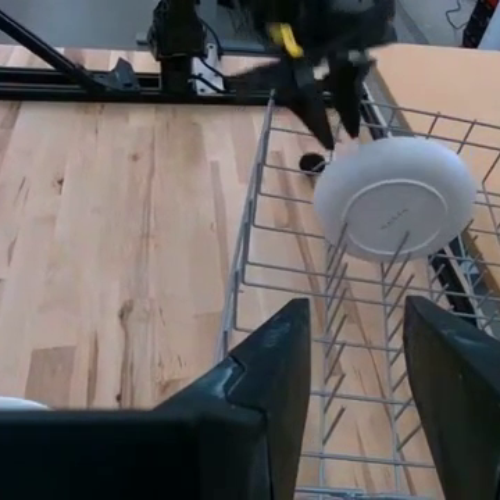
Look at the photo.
**Question:** Looking at the image, does the white plate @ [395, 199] sit to the right of the end effector? (Y/N)
**Answer:** Y

**Question:** Robot self-check: advance 84 centimetres in gripper direction; still short of the white plate? (Y/N)
**Answer:** N

